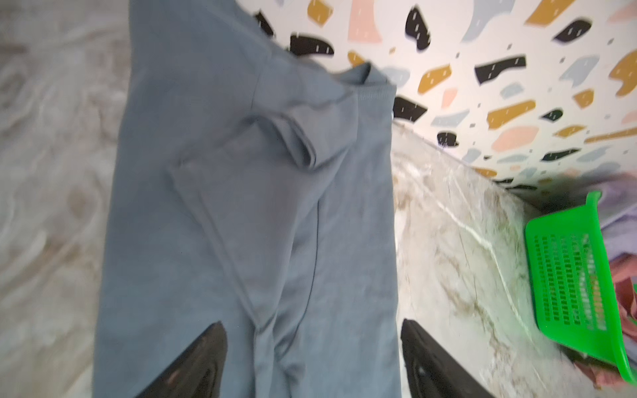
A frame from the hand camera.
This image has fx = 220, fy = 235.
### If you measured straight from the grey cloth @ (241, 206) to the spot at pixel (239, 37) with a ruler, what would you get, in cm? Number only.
14.4

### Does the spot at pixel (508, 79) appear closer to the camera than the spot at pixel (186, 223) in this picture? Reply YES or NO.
NO

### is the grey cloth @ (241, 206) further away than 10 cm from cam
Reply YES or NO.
YES

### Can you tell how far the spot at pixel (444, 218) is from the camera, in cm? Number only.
30.9

